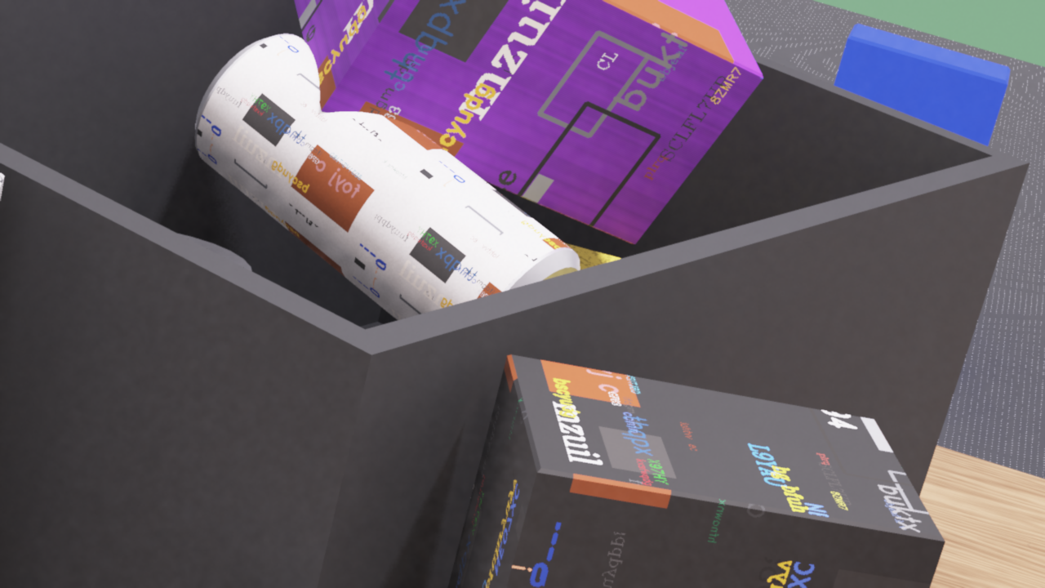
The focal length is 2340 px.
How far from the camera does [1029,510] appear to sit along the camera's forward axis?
984 mm

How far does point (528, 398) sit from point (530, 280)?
0.188 metres

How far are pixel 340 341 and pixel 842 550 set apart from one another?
0.122m

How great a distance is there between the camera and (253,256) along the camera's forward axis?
908 millimetres

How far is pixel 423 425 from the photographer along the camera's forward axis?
0.555 m

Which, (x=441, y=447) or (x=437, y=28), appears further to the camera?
(x=437, y=28)

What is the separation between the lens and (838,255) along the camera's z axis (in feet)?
2.368

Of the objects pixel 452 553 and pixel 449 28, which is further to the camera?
pixel 449 28

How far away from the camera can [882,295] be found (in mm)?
766

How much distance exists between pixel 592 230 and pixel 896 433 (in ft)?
0.536

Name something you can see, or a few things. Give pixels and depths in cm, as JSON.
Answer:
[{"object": "can", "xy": [366, 189], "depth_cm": 74.5}]

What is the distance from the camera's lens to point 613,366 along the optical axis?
62.5 centimetres

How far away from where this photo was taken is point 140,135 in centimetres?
82.4

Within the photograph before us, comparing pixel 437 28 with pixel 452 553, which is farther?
pixel 437 28

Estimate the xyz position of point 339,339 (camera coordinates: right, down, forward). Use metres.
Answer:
(-0.041, 0.010, 0.529)

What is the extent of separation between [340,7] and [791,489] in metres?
0.306

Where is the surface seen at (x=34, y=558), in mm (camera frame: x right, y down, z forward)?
(-125, 68, 598)

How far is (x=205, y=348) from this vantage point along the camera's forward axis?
0.553m
